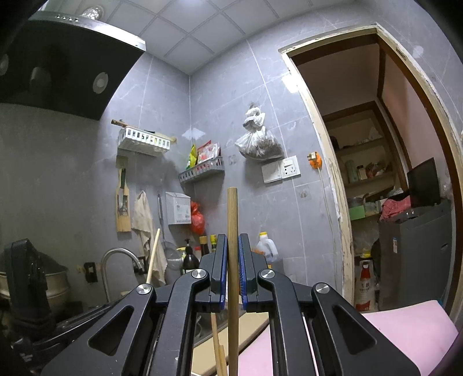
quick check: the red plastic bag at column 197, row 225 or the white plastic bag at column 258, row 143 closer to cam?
The white plastic bag
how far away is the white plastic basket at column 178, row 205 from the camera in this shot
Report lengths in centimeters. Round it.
About 85 centimeters
